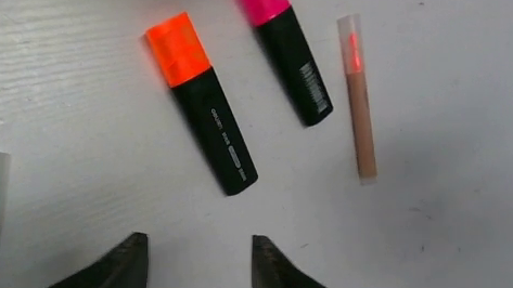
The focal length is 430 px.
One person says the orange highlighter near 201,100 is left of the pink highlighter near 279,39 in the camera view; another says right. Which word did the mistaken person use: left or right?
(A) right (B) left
(A) right
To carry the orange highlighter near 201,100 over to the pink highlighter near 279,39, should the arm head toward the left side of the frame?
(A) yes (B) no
(B) no
